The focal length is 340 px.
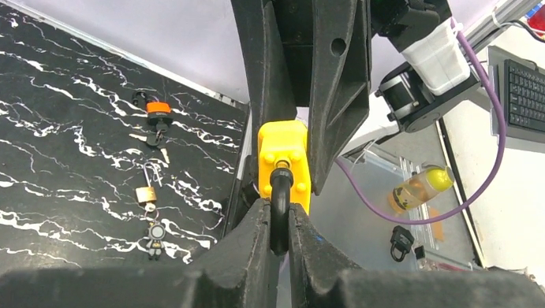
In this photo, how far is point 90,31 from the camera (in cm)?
73.5

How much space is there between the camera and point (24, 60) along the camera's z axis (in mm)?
624

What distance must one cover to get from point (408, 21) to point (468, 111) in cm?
311.0

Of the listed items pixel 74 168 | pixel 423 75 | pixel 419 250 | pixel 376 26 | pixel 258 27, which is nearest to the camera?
pixel 258 27

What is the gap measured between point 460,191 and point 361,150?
7.048 feet

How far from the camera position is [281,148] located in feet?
0.540

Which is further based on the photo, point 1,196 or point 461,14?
point 461,14

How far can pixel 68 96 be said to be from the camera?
2.054 feet

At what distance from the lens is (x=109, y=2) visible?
27.53 inches

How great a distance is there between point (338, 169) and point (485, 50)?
412 millimetres

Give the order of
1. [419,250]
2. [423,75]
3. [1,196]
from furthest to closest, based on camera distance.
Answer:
[419,250] > [1,196] > [423,75]

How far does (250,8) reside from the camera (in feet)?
0.638

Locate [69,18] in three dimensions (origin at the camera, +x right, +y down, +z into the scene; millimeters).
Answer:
(-420, -280, 722)

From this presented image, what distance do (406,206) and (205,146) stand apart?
533 millimetres

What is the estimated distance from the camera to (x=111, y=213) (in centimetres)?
55.1

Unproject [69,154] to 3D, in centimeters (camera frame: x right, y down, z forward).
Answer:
(-33.5, 0.2, 56.9)

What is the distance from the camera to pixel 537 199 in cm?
205.2

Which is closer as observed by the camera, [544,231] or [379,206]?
[379,206]

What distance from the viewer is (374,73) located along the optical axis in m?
0.826

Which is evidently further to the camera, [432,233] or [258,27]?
[432,233]

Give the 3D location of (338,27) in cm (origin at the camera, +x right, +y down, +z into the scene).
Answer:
(3.5, -6.5, 17.8)

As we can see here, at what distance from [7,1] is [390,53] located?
785 mm

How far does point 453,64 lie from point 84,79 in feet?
2.070
